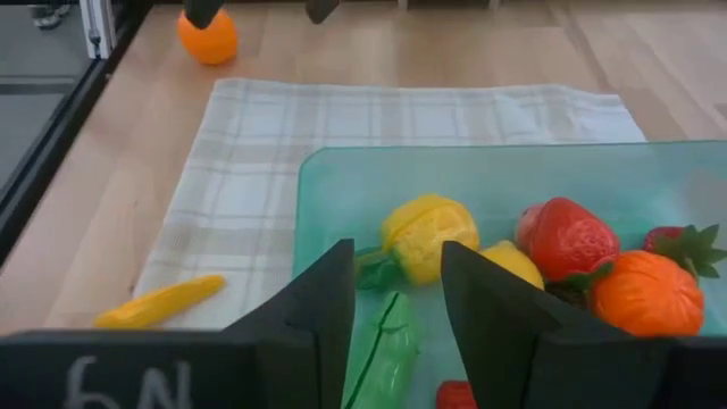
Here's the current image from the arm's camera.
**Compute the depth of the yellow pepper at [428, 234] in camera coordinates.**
Its depth is about 0.203 metres.

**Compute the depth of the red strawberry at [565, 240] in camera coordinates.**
Its depth is about 0.195 metres.

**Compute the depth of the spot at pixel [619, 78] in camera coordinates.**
Its depth is about 0.354 metres.

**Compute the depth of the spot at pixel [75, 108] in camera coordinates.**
Its depth is about 0.324 metres.

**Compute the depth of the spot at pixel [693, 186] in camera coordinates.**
Its depth is about 0.224 metres.

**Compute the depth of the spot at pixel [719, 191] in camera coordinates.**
Its depth is about 0.214 metres.

